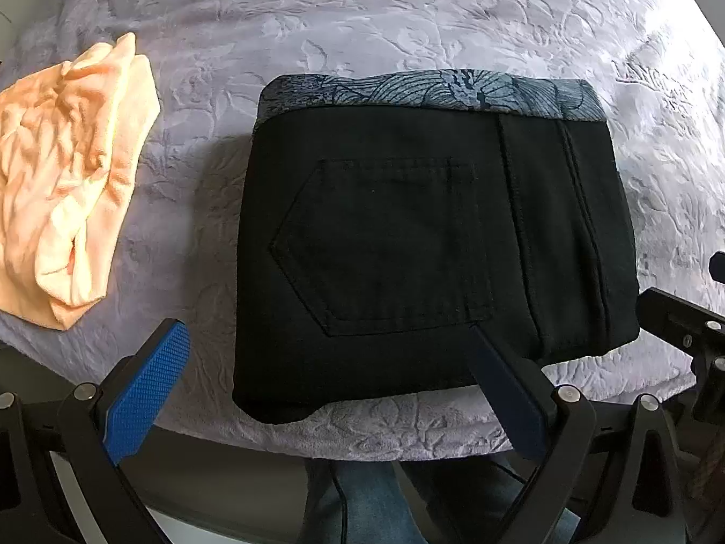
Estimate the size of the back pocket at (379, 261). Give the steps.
Real size ≈ 9.7 cm
Endpoints: (370, 159), (386, 332)
Size in pixels = √((386 − 370)² + (332 − 159)²) = 174 px
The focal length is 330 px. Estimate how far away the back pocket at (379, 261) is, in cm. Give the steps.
Distance = focal length × real size / size in pixels = 330 × 9.7 / 174 = 18.4 cm
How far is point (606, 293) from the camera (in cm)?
15.2
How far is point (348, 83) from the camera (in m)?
0.191
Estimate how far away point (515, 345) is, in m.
0.157
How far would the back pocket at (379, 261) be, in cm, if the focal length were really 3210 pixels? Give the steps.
Distance = focal length × real size / size in pixels = 3210 × 9.7 / 174 = 178.9 cm
